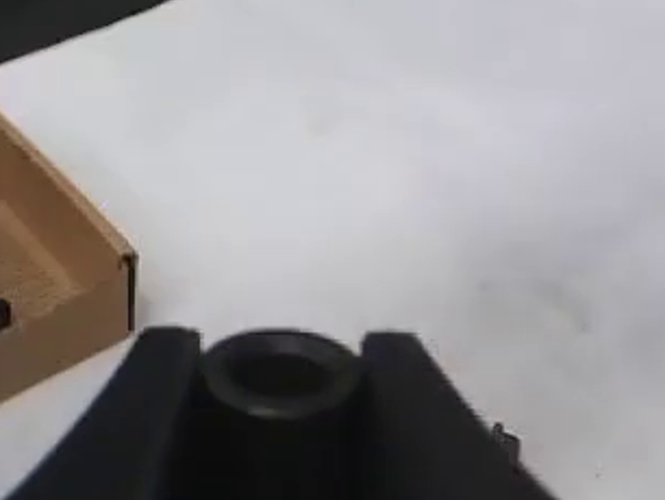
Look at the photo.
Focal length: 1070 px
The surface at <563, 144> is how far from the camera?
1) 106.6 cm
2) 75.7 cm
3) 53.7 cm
3)
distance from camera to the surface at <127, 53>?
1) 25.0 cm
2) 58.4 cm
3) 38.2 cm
2)
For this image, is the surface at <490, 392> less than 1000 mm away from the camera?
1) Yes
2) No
1)
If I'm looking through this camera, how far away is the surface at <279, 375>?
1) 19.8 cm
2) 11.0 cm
2)
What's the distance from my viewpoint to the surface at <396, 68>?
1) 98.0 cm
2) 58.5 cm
2)
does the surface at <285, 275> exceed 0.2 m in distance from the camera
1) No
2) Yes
2)
